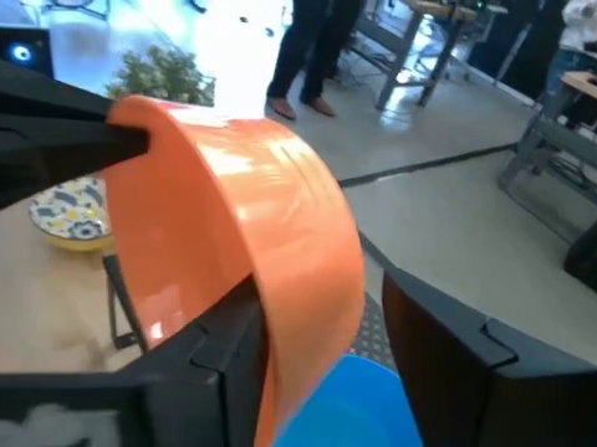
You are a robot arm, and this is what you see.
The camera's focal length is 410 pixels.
| jaw tip to the blue bowl near x=356, y=414 distance | 230mm. |
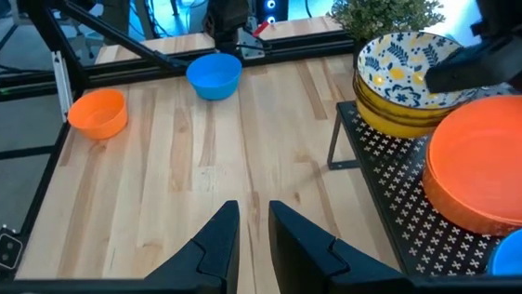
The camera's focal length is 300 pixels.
| jaw tip to the cream patterned mini bowl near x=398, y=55 distance | 348mm. |
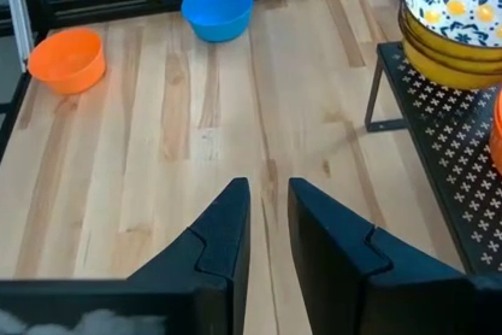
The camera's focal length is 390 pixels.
| jaw tip to the cream patterned mini bowl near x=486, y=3 distance | 353mm. |
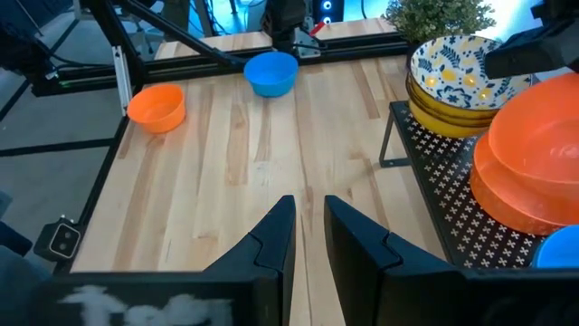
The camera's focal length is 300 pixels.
| jaw tip to the cream patterned mini bowl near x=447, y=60 distance | 345mm. |
